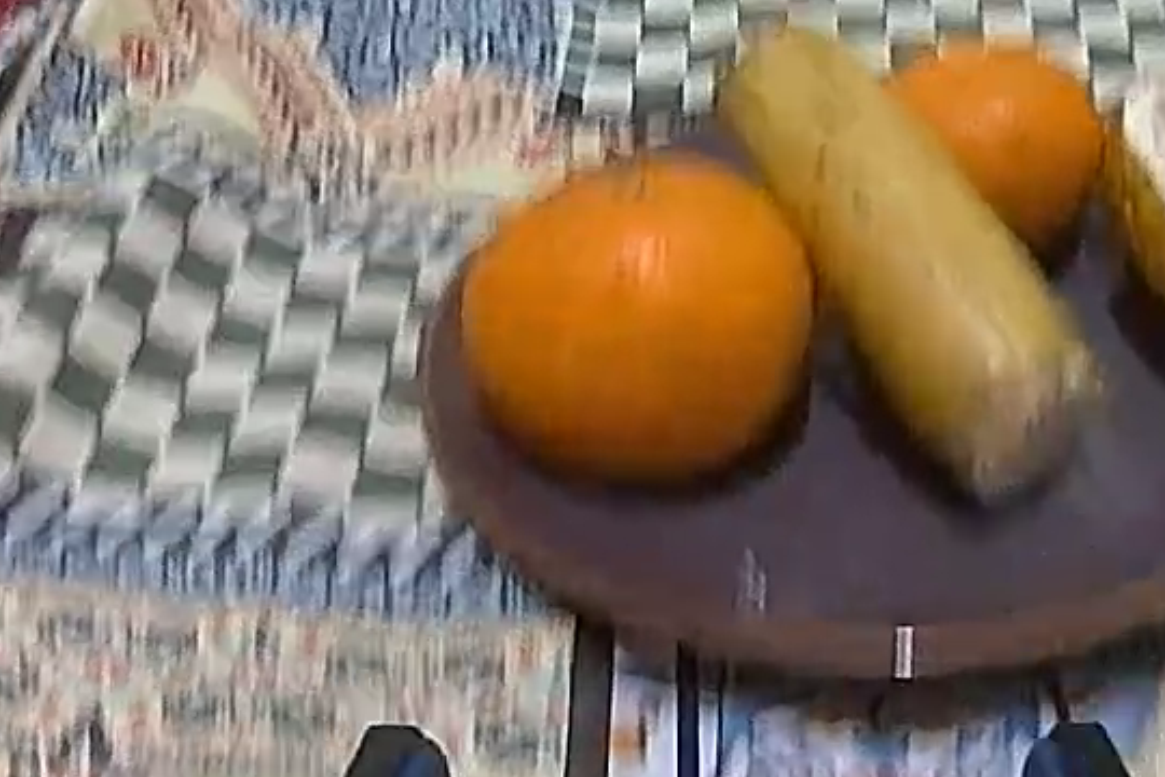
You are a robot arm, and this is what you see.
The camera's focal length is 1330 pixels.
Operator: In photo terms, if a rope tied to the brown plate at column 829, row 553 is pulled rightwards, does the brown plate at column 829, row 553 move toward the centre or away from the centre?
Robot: Away from the centre
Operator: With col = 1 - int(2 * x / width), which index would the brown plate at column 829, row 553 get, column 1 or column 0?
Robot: Column 0
